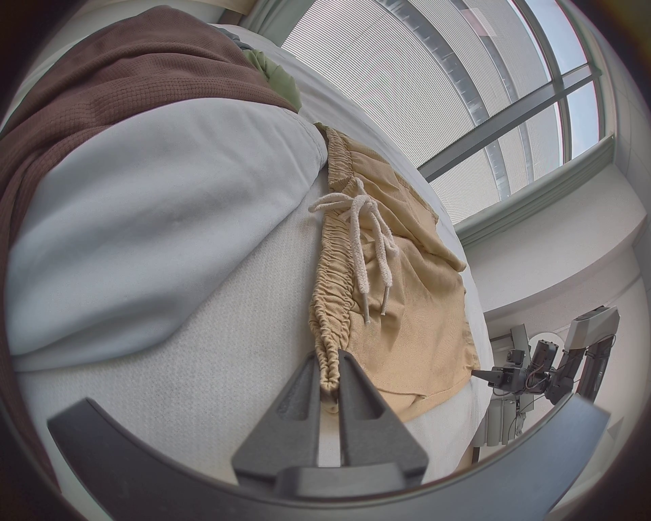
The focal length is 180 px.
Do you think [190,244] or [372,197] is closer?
[190,244]

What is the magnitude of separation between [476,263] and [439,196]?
93.9 cm

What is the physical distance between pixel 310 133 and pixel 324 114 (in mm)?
229

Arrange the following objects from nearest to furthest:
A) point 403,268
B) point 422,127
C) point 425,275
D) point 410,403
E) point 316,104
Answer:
point 410,403 → point 403,268 → point 425,275 → point 316,104 → point 422,127

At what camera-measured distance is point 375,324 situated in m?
0.12

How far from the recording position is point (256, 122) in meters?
0.09

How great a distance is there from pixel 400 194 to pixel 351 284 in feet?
0.47

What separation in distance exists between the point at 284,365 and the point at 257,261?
6.3cm

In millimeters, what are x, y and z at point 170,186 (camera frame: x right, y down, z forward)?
(-65, -31, 55)

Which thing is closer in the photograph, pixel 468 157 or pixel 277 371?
pixel 277 371

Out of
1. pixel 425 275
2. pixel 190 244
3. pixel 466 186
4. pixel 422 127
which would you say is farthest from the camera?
pixel 466 186

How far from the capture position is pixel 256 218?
98mm

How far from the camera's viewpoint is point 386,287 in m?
0.12

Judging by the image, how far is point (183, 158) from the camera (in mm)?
59

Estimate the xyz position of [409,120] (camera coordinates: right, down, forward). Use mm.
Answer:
(582, -974, 942)

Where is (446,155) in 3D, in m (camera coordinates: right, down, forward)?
(0.947, -0.827, 1.074)

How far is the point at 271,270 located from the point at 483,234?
87.20 inches

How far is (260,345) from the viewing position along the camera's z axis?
0.09 m

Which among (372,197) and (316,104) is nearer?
(372,197)

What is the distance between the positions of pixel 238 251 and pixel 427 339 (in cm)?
22.2

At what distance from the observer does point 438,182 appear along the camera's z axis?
1.24 metres

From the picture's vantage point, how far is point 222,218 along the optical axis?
7.9 cm

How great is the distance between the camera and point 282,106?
134 millimetres
